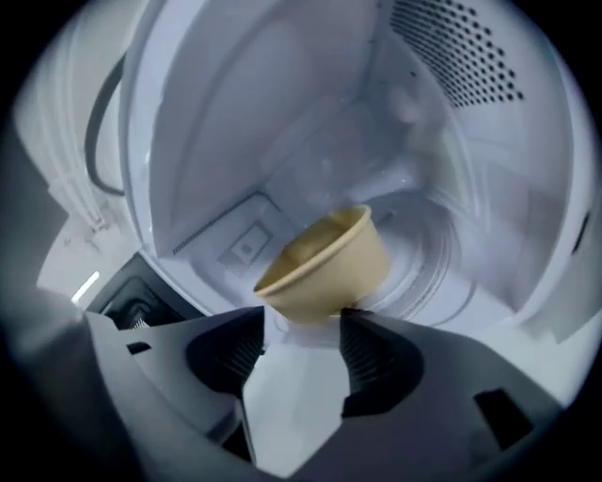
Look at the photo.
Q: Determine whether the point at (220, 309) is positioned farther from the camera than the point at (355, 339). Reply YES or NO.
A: YES.
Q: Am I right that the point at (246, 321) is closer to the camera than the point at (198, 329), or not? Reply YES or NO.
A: NO.
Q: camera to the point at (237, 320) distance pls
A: Somewhere near 6.7cm.
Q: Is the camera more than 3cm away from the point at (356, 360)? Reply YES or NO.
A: YES.
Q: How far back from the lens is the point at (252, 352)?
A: Roughly 7.3cm from the viewpoint.
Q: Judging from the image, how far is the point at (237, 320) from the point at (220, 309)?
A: About 15.5cm apart.
